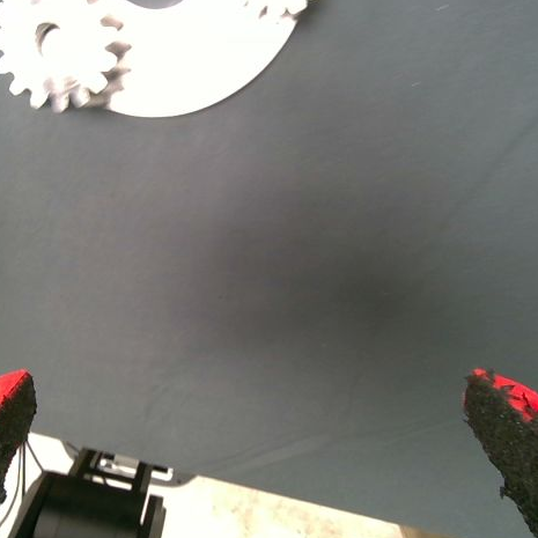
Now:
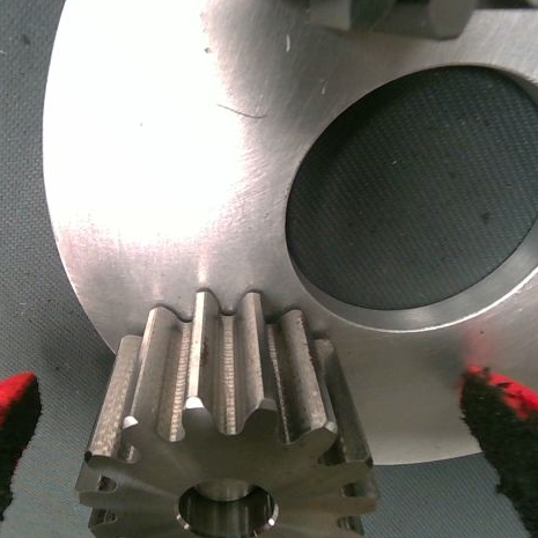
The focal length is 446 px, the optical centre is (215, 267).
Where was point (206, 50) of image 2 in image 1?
out of view
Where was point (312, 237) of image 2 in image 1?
out of view
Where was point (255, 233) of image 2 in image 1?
out of view
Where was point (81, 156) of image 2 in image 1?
out of view
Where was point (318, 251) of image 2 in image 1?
out of view
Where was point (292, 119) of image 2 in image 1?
out of view
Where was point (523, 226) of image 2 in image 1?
out of view
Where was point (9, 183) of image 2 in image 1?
out of view
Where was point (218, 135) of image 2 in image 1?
out of view
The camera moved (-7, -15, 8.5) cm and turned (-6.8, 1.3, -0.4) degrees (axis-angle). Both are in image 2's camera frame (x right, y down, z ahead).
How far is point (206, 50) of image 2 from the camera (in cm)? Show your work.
In image 1: out of view, so can't triangulate
Depth: about 6.6 cm
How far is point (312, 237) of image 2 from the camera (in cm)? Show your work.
In image 1: out of view, so can't triangulate
Depth: about 8.8 cm
